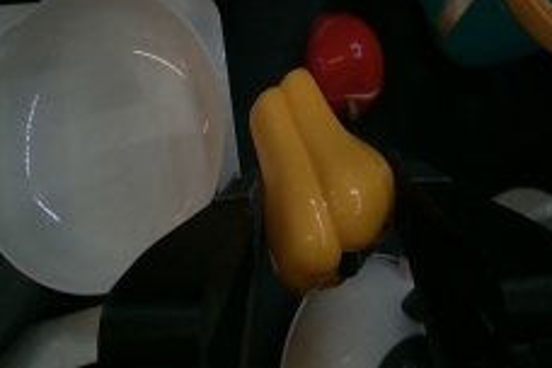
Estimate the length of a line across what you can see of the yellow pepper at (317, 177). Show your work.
Physical span ≈ 4.1 cm
Edge pixels: (266, 185), (388, 167)
Apparent span = √((388 - 266)² + (185 - 167)²) = 123 px
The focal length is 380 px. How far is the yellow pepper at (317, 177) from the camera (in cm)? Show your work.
Depth = focal length · physical span / apparent span = 380 · 4.1 / 123 = 12.7 cm
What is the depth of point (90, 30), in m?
0.200
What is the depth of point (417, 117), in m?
0.286
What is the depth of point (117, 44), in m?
0.207
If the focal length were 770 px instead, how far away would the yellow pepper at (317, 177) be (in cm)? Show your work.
Depth = focal length · physical span / apparent span = 770 · 4.1 / 123 = 25.7 cm
